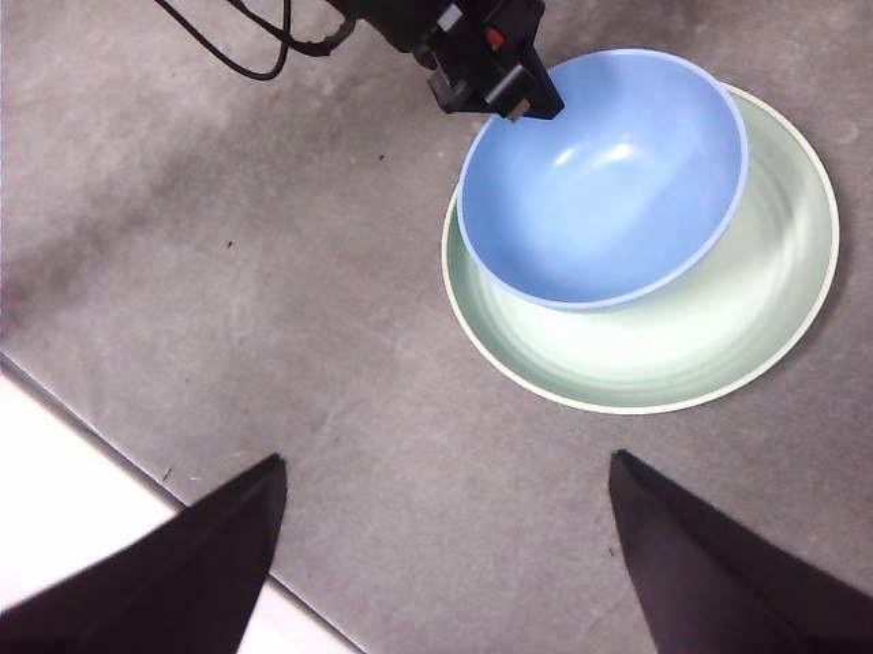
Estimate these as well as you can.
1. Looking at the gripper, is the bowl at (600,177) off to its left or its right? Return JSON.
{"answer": "right"}
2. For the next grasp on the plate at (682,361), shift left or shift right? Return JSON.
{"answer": "right"}
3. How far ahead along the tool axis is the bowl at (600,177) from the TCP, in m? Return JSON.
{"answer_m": 0.251}
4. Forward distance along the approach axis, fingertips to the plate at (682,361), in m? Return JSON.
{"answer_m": 0.183}
